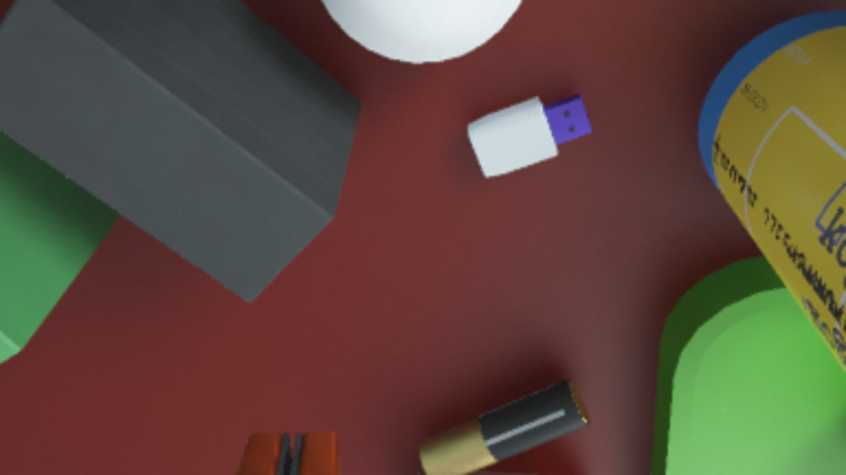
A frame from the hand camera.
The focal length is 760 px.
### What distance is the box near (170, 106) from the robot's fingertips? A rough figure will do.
82 mm.

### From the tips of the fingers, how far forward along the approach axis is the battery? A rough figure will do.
124 mm.

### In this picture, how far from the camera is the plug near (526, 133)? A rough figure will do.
234 mm.

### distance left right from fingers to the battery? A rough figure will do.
57 mm right.

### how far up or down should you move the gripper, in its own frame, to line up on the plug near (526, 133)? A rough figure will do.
8 mm up.

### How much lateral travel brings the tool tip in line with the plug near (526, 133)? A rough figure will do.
58 mm right.

